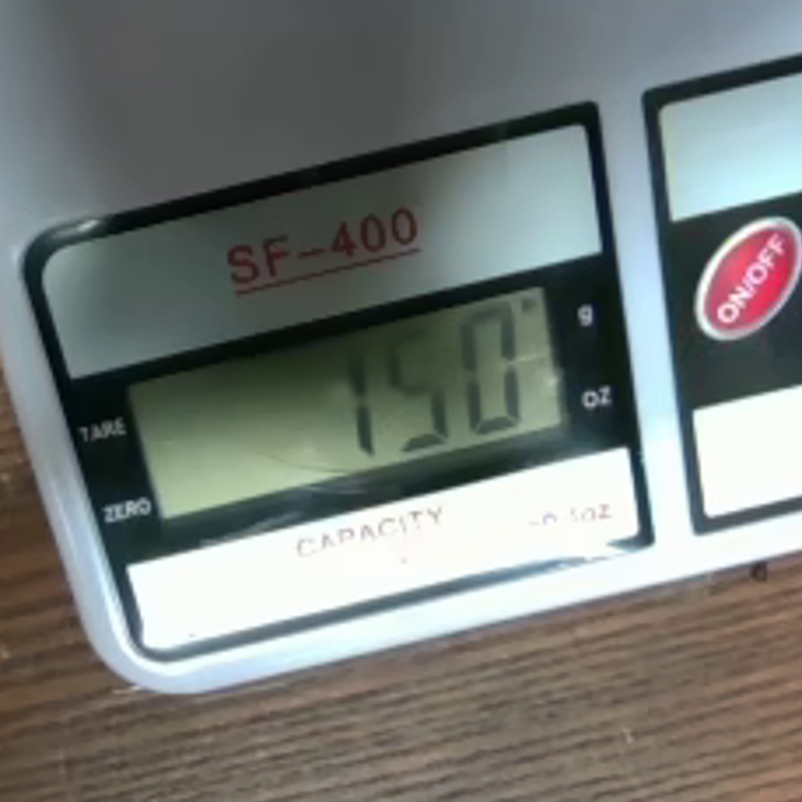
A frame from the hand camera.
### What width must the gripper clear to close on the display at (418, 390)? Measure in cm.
1.7cm

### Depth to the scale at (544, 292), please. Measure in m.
0.137m

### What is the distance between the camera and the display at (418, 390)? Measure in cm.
14.0cm

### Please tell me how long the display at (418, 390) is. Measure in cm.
5.1cm

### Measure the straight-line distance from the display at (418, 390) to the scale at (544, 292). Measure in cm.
1.9cm

